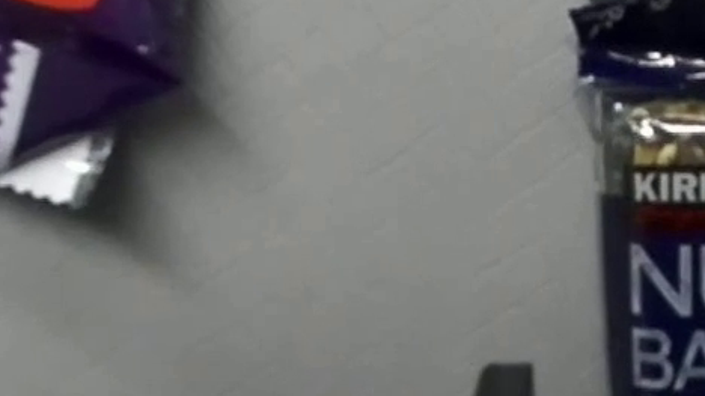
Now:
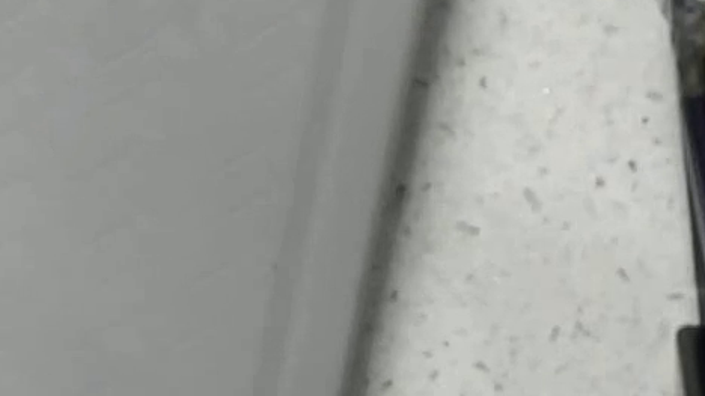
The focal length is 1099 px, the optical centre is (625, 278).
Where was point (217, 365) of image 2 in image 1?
out of view
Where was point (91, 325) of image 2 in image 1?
out of view
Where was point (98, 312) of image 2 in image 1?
out of view
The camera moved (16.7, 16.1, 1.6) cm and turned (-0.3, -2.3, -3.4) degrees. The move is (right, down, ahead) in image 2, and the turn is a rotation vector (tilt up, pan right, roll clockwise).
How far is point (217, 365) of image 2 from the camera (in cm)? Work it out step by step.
Match in image 1: out of view, so can't triangulate
Depth ≈ 21.8 cm
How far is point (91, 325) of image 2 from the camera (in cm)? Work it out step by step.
Match in image 1: out of view, so can't triangulate
Depth ≈ 21.6 cm
